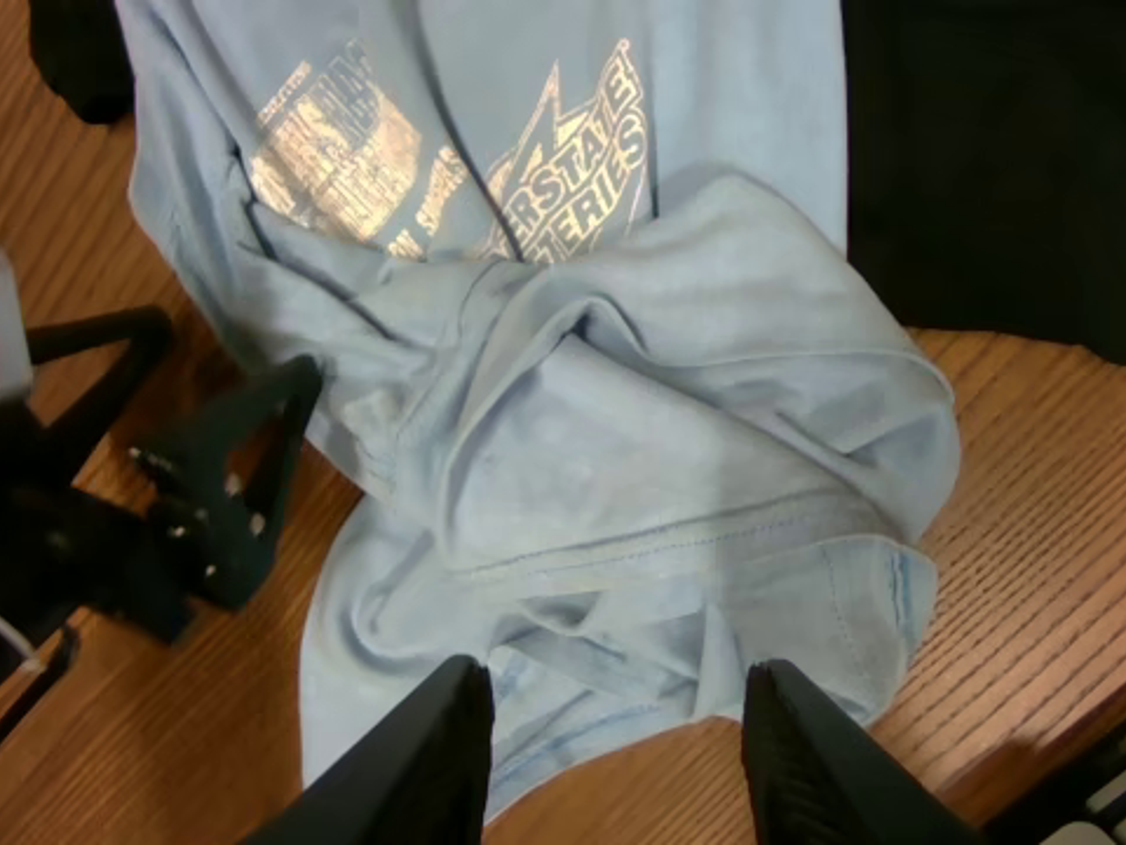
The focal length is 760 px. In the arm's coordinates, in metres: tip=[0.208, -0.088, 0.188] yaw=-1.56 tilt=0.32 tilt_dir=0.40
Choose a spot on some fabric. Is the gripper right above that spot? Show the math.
Fabric: at (484, 200)
Going straight down, the gripper lands at: (677, 466)
Gap right in the image ≈ -0.072 m
Gap up in the image ≈ 0.089 m
Image right, in the arm's axes = (cos(yaw), sin(yaw)) = (cos(-1.56), sin(-1.56)) = (0.011, -1.000)
Image up, in the arm's axes = (-sin(yaw), cos(yaw)) = (1.000, 0.011)
Move = gap right * image right + gap up * image up = -0.072 * (0.011, -1.000) + 0.089 * (1.000, 0.011) = (0.088, 0.073) m
Target = tip + move = (0.208, -0.088) + (0.088, 0.073) = (0.296, -0.015) m
Length of the move = sqrt(0.088^2 + 0.073^2) = 0.114 m
Lined up (within 0.02 m)? 0.114 >= 0.02, so no
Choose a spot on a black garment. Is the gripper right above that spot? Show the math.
Black garment: at (1115, 151)
Going straight down, the gripper lands at: (677, 466)
Gap right in the image ≈ 0.132 m
Gap up in the image ≈ 0.099 m
Image right, in the arm's axes = (cos(yaw), sin(yaw)) = (cos(-1.56), sin(-1.56)) = (0.011, -1.000)
Image up, in the arm's axes = (-sin(yaw), cos(yaw)) = (1.000, 0.011)
Move = gap right * image right + gap up * image up = 0.132 * (0.011, -1.000) + 0.099 * (1.000, 0.011) = (0.100, -0.131) m
Target = tip + move = (0.208, -0.088) + (0.100, -0.131) = (0.308, -0.219) m
Length of the move = sqrt(0.100^2 + (-0.131)^2) = 0.165 m
Lined up (within 0.02 m)? 0.165 >= 0.02, so no
